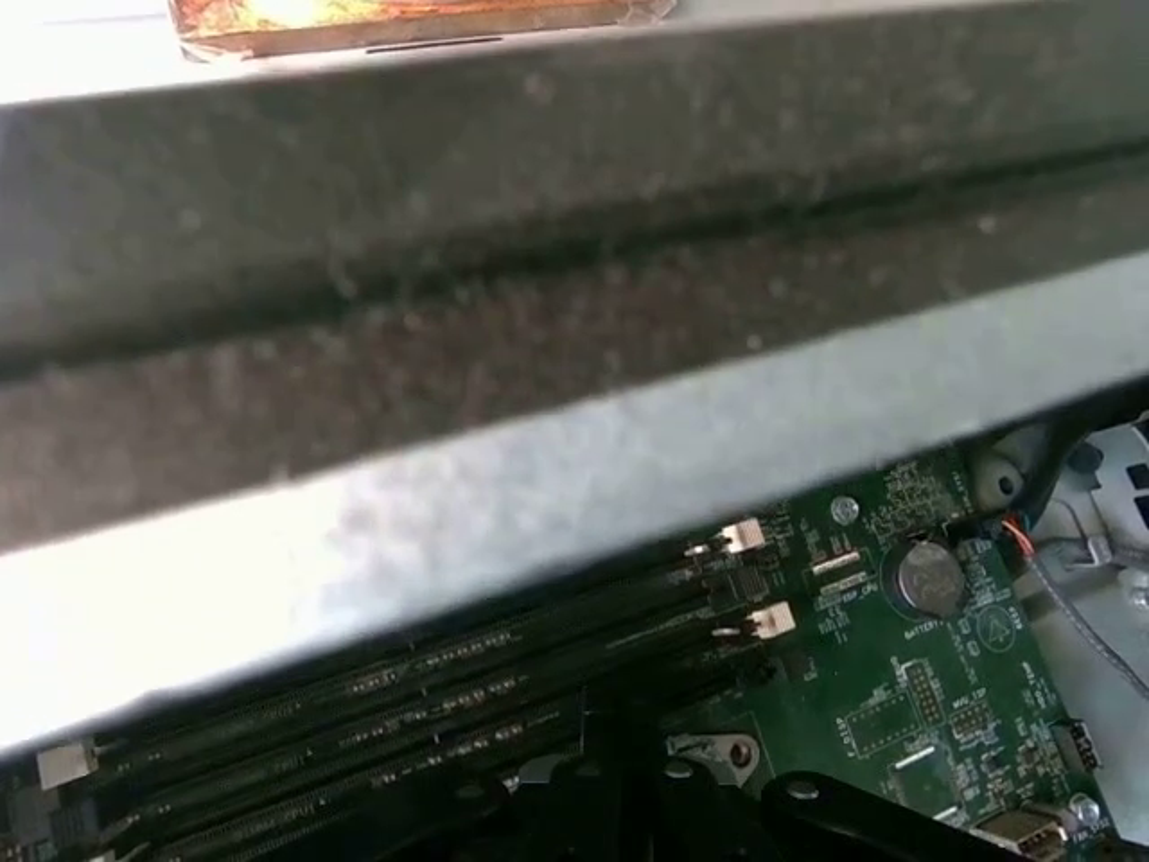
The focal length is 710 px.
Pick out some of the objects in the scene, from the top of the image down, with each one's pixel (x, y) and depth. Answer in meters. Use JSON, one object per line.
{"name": "grey cable", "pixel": [1128, 557], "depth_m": 0.223}
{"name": "grey cable", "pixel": [1036, 564], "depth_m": 0.180}
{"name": "green circuit board", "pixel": [954, 721], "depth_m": 0.186}

